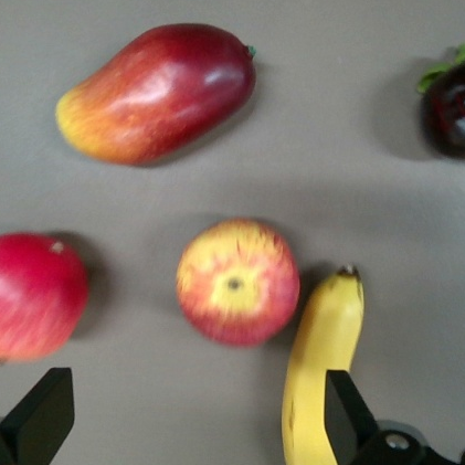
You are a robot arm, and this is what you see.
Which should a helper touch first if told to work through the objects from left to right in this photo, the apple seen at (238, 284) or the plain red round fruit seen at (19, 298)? The plain red round fruit.
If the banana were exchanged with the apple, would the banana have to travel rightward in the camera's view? No.
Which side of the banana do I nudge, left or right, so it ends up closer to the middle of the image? Right.
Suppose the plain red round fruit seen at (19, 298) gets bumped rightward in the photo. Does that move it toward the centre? Yes.
